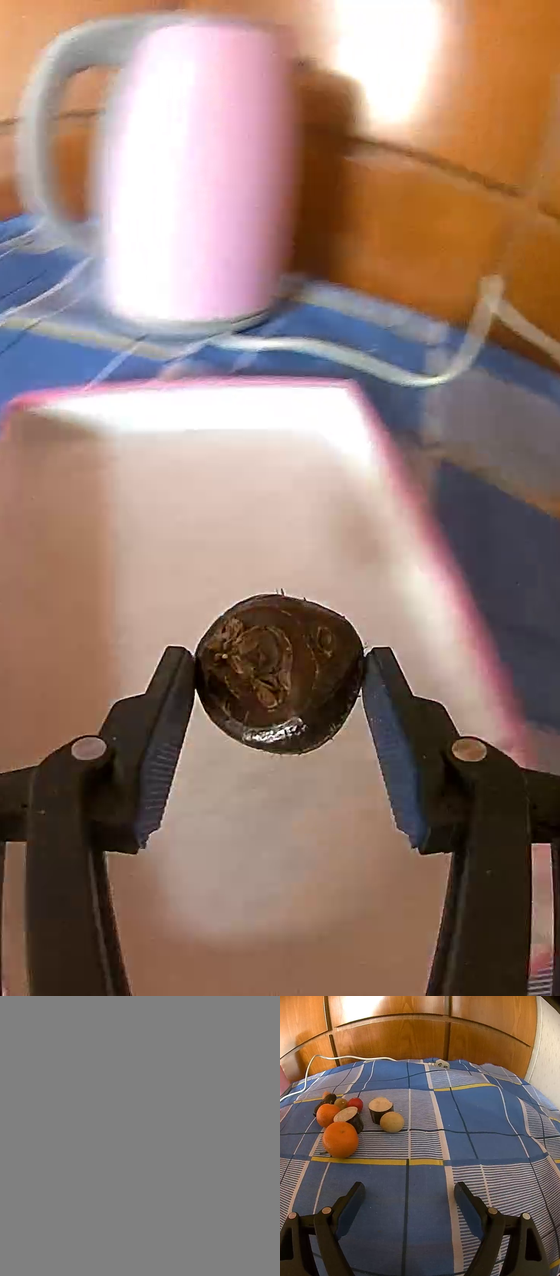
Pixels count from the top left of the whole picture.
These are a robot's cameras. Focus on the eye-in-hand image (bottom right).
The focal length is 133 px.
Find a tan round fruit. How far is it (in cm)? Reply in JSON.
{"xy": [391, 1121], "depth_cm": 15.1}
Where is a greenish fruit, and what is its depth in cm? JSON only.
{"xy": [341, 1103], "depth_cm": 17.7}
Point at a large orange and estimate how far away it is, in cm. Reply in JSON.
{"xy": [340, 1139], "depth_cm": 11.9}
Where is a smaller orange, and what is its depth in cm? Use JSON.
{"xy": [327, 1115], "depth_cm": 15.0}
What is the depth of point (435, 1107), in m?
0.192
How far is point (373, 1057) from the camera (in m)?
0.361
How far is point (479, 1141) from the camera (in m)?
0.150
